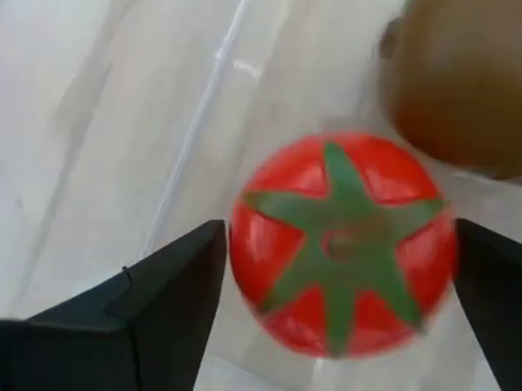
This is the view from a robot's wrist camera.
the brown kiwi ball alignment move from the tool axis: right: 0.024 m, up: 0.050 m
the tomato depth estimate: 0.083 m
